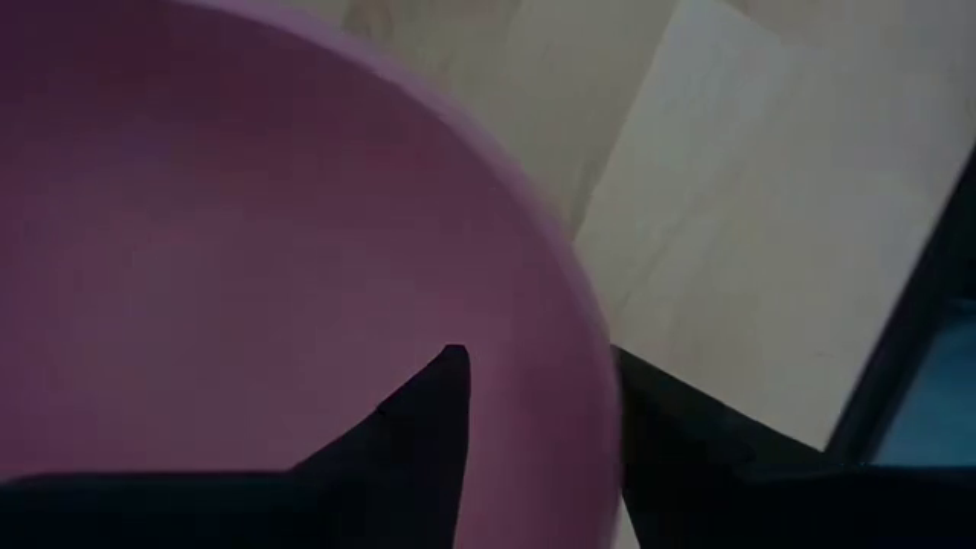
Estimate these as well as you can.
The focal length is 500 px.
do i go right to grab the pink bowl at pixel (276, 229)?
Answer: no
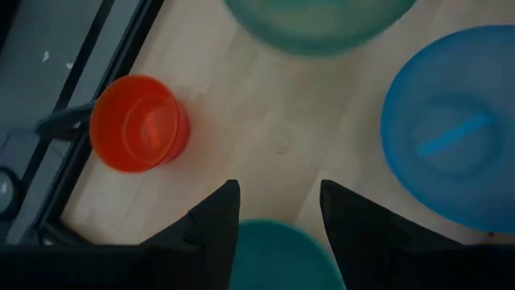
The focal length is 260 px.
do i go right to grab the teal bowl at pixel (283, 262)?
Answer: yes
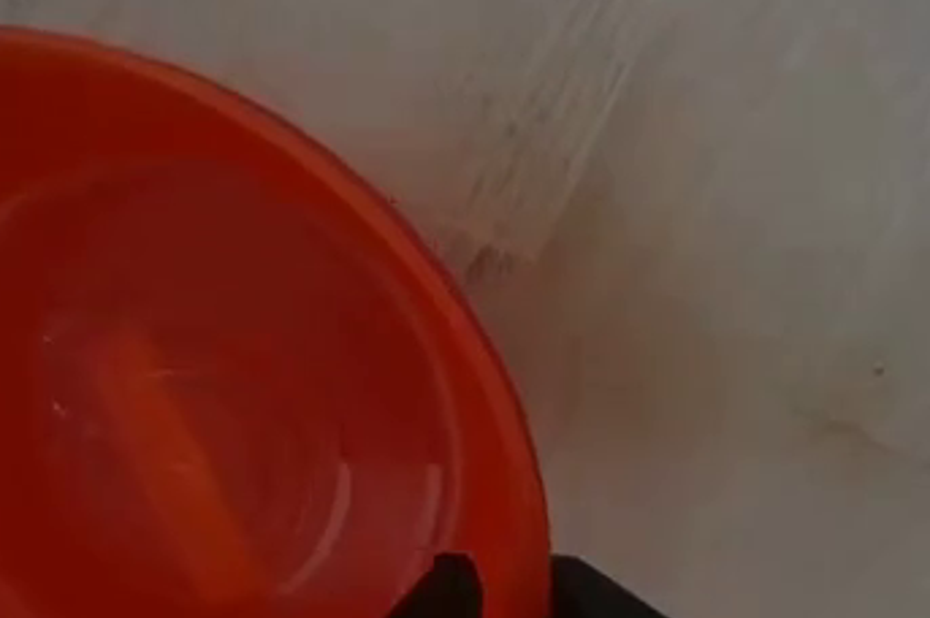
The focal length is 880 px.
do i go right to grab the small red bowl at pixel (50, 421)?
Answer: no
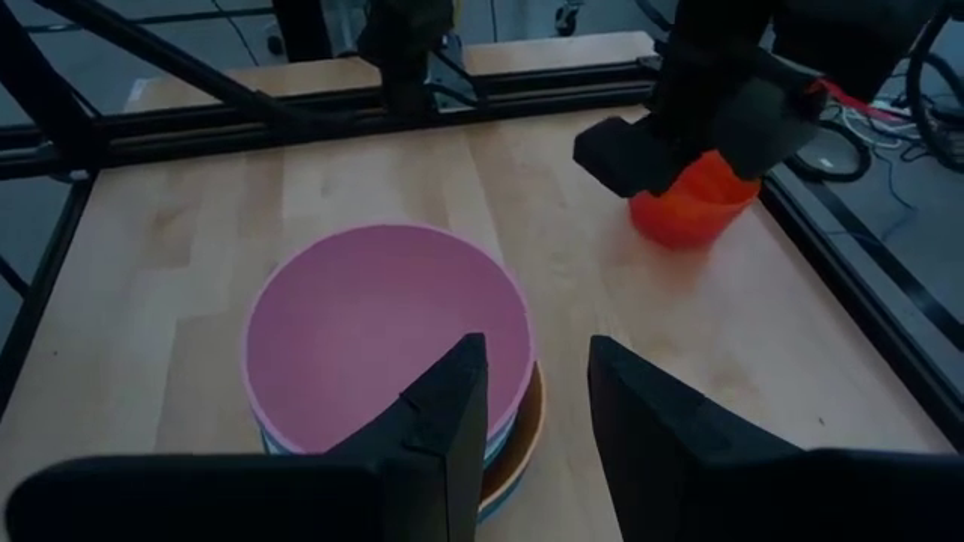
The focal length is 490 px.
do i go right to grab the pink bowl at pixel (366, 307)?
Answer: no
